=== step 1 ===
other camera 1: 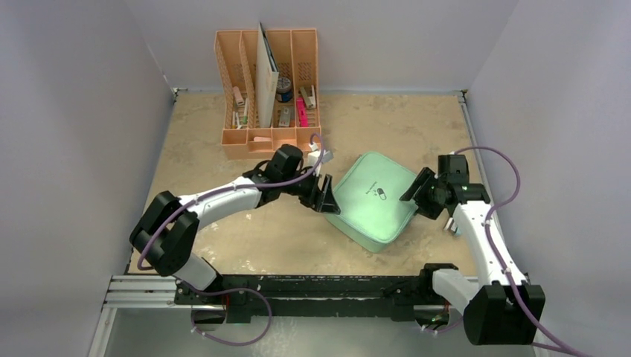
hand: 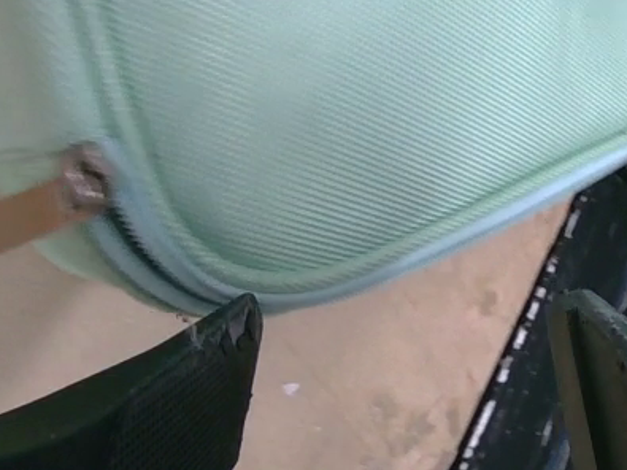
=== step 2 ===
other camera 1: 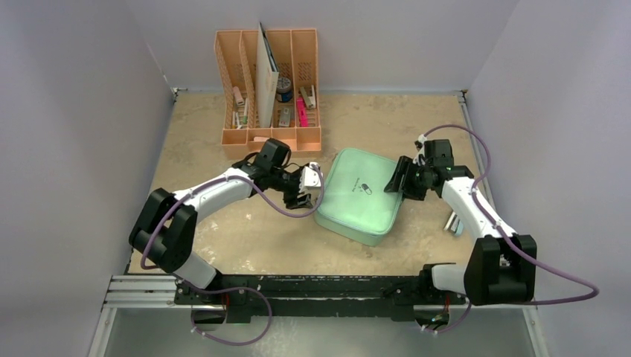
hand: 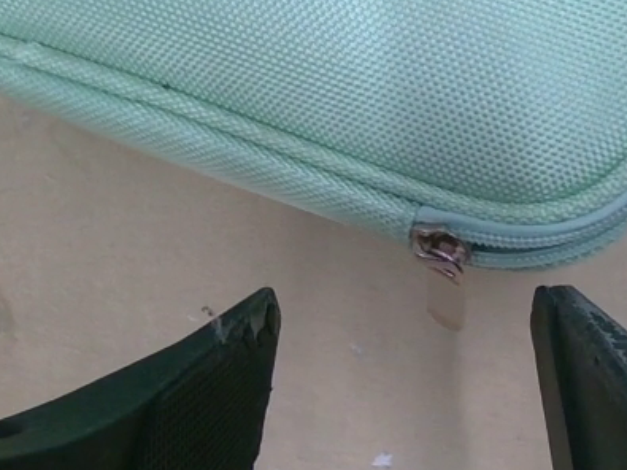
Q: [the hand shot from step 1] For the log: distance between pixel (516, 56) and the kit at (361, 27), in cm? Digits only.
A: 5
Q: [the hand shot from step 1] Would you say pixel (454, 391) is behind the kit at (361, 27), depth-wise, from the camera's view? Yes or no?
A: Yes
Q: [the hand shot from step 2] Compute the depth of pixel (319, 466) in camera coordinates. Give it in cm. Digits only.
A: 24
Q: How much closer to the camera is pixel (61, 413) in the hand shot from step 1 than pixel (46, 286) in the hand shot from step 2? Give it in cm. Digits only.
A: 17
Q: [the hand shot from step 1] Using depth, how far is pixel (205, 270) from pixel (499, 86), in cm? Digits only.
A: 9
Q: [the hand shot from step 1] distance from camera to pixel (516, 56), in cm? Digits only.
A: 18
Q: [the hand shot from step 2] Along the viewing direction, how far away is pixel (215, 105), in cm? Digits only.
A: 15
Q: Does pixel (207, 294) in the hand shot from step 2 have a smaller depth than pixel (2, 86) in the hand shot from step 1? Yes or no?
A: No
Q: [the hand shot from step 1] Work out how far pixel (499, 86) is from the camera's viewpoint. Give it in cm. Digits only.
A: 18
